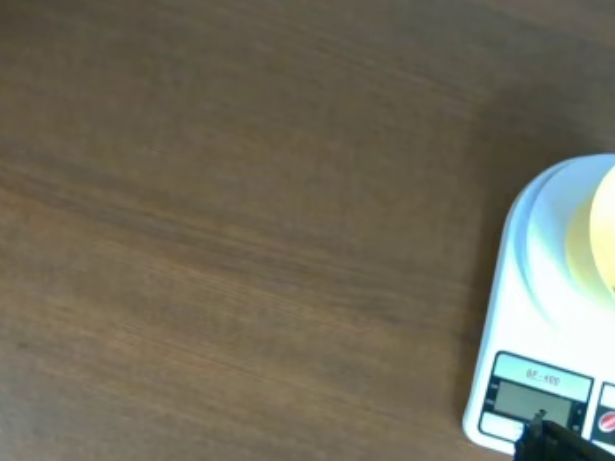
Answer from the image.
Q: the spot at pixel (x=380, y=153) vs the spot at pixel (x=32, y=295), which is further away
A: The spot at pixel (x=380, y=153) is the more distant one.
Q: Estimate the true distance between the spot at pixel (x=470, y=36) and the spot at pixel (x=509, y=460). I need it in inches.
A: It's about 12.6 inches.
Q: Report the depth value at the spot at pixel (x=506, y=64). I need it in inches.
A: The camera is 18.7 inches from the spot at pixel (x=506, y=64).
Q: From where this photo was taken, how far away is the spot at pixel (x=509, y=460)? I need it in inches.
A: Around 15.4 inches.
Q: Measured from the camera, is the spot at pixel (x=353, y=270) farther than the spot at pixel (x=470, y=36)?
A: no
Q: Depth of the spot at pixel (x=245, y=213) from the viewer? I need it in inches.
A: Looks like 16.1 inches.
